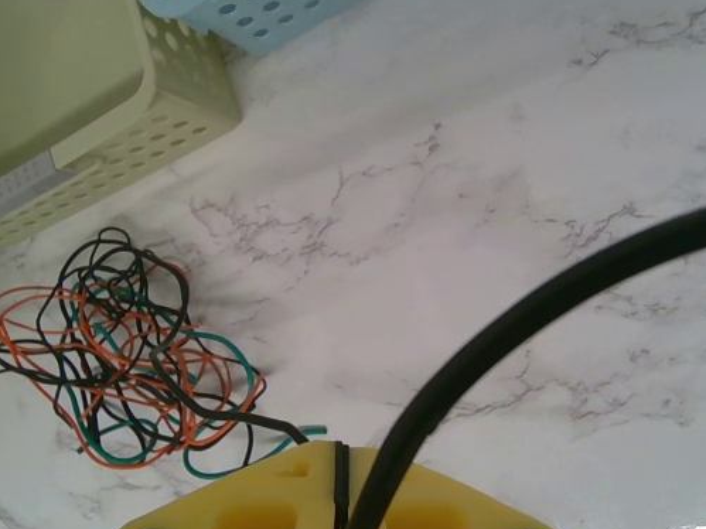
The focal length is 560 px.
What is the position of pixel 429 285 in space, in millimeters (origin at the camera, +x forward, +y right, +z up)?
(269, 36, -10)

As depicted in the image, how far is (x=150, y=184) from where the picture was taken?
1.074 ft

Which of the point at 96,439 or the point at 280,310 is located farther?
the point at 96,439

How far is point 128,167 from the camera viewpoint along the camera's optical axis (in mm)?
300

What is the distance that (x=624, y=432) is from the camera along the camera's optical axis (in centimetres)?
23.9

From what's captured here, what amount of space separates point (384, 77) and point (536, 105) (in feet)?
0.245

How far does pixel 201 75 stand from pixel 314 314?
132 mm

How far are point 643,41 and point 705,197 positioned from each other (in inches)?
2.77

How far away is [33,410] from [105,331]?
3.69 inches

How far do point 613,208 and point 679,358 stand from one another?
0.067 meters

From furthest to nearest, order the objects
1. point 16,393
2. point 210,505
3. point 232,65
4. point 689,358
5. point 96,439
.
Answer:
1. point 16,393
2. point 96,439
3. point 232,65
4. point 689,358
5. point 210,505

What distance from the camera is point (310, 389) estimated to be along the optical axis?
291mm

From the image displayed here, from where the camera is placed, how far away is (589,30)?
244 millimetres

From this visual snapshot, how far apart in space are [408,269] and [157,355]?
0.474 feet

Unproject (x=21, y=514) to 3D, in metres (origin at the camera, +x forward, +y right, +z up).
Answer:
(0.366, -0.221, -0.167)

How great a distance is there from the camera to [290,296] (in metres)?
0.295

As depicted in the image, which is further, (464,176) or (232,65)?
(232,65)

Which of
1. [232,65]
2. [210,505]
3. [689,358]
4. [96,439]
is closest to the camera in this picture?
[210,505]

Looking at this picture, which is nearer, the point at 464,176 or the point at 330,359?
the point at 464,176

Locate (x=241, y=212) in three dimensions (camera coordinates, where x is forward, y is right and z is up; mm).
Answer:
(305, -61, 28)

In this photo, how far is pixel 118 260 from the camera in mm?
334

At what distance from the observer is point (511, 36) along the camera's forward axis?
0.255 m

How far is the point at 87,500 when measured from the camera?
1.134ft
